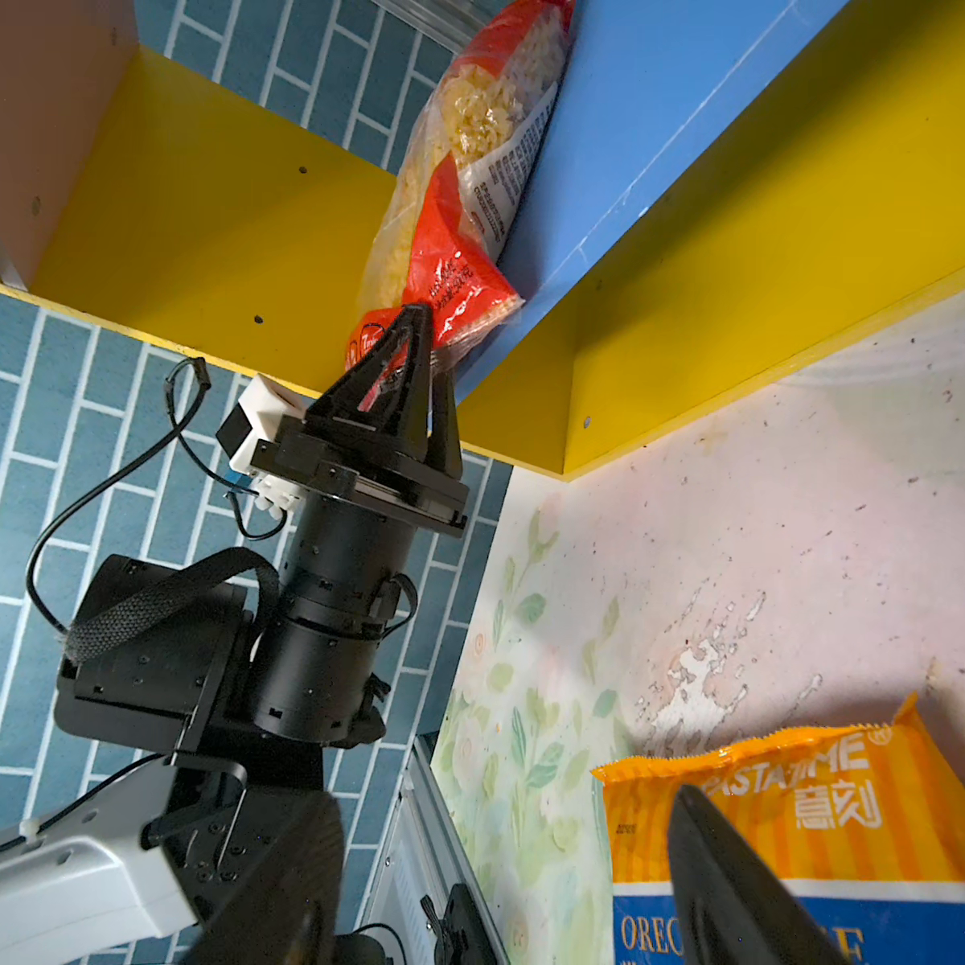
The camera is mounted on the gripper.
To reach the orange-and-blue bag at (849, 806), the hand has to go right.
